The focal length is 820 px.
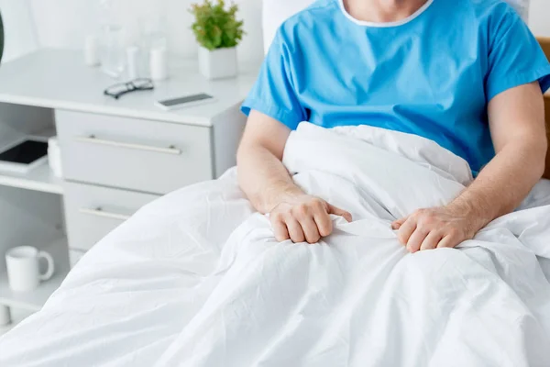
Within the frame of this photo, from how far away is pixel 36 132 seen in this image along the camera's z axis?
2.56 meters

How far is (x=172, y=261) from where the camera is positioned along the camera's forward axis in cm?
141

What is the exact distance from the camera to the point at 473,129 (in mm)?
1709

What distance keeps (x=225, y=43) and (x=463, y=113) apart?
32.1 inches

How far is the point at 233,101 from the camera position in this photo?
2.09m

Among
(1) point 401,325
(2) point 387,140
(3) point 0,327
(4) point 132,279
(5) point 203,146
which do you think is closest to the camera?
(1) point 401,325

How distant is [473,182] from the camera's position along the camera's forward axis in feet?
5.16

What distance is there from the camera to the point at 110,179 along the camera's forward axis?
2.13 metres

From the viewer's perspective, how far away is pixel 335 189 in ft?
4.98

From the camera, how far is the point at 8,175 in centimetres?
230

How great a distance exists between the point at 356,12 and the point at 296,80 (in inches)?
7.7

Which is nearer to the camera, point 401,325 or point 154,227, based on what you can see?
point 401,325

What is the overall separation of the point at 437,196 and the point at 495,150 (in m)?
0.29

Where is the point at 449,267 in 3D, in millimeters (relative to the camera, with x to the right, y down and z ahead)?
(254, 122, 1190)

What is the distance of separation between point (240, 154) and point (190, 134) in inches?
10.6

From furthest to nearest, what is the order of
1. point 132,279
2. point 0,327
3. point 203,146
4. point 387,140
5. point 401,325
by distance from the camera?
1. point 0,327
2. point 203,146
3. point 387,140
4. point 132,279
5. point 401,325

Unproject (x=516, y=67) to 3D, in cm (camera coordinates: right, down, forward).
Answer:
(49, -23, 166)

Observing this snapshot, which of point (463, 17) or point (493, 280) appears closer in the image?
point (493, 280)

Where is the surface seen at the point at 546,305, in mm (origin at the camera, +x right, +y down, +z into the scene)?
(397, 179, 1196)

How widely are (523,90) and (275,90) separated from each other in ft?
1.74

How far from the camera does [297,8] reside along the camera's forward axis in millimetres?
2016

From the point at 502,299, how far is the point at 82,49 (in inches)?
75.2

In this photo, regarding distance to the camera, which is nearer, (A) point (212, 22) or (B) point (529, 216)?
(B) point (529, 216)
